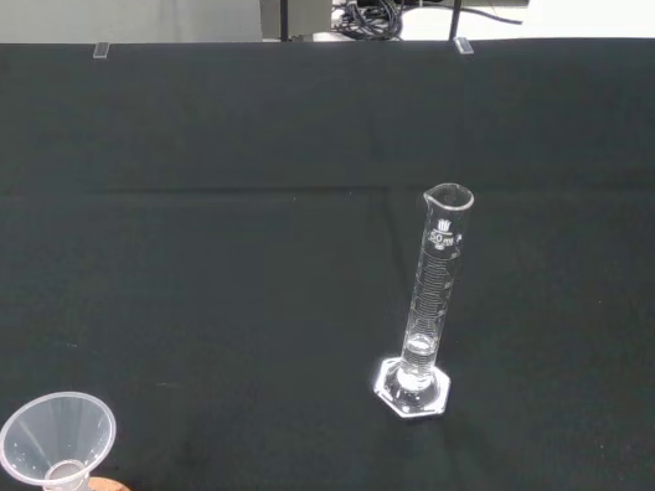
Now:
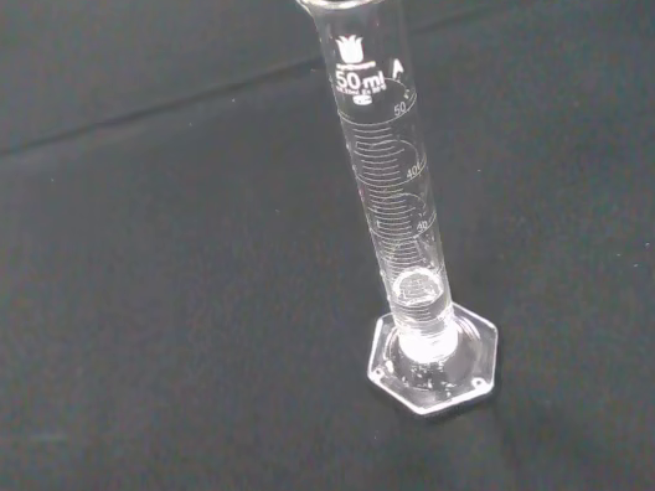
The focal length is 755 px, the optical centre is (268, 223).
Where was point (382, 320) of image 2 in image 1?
[386, 361]
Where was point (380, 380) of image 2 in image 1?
[380, 393]
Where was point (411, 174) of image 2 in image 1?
[446, 286]
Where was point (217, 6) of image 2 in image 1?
[283, 126]
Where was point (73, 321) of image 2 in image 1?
[181, 318]
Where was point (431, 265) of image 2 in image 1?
[434, 334]
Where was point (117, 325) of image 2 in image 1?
[212, 327]
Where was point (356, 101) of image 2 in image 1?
[436, 246]
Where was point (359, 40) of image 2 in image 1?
[449, 222]
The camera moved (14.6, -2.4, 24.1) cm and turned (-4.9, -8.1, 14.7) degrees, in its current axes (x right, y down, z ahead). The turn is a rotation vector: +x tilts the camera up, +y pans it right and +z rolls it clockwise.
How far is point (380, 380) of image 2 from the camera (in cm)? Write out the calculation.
Same point in image 1: (380, 393)
Lens distortion: small
Corrected for the turn = (380, 393) rotated by (4.9, 8.1, -14.7) degrees = (521, 283)
Parallax in x = 521 - 380 = 141 px
Pixels from centre = 521 - 268 = 253 px
Depth = (focal length × move right - pixels from centre × move ahead) / parallax = (755 × 14.6 - 253 × 24.1) / 141 = (11023 - 6097.3) / 141 = 4925.7 / 141 = 34.9 cm
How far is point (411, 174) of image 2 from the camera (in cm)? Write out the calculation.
Same point in image 1: (446, 286)
Lens distortion: small
Corrected for the turn = (446, 286) rotated by (4.9, 8.1, -14.7) degrees = (564, 160)
Parallax in x = 564 - 411 = 153 px
Pixels from centre = 564 - 268 = 296 px
Depth = (focal length × move right - pixels from centre × move ahead) / parallax = (755 × 14.6 - 296 × 24.1) / 153 = (11023 - 7133.6) / 153 = 3889.4 / 153 = 25.4 cm
